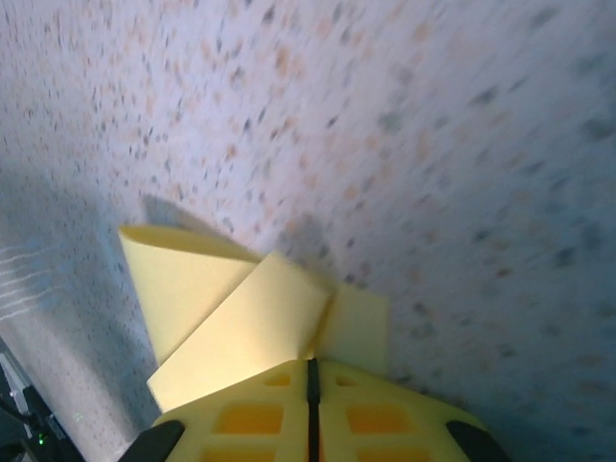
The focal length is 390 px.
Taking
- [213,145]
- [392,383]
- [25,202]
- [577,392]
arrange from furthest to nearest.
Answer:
1. [25,202]
2. [213,145]
3. [392,383]
4. [577,392]

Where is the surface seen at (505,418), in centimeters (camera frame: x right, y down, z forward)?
(3.3, 3.1, 6.4)

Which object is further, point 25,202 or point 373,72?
point 25,202

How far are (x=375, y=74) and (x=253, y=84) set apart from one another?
0.096 ft

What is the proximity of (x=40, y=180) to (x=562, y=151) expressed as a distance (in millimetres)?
232

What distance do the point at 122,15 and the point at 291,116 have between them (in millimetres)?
67

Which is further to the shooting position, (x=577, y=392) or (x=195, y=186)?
(x=195, y=186)

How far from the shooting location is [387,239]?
0.070 meters

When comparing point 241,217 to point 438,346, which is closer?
point 438,346

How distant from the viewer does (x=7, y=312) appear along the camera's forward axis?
43.3 centimetres

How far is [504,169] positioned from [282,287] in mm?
55

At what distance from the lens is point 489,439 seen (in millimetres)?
56

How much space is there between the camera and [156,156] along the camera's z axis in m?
0.116

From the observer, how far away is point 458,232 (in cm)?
6.1

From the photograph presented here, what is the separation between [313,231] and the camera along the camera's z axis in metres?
0.081

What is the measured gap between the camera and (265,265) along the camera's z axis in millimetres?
93

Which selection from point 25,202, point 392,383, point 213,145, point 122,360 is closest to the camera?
point 392,383

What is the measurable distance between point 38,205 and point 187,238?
16.2cm

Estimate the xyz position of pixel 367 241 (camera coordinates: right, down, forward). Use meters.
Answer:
(0.011, 0.002, 0.073)

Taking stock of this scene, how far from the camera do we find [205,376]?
4.81 inches

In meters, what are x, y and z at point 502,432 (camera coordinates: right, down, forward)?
(0.033, 0.034, 0.066)

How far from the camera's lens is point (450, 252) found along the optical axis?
6.3 cm
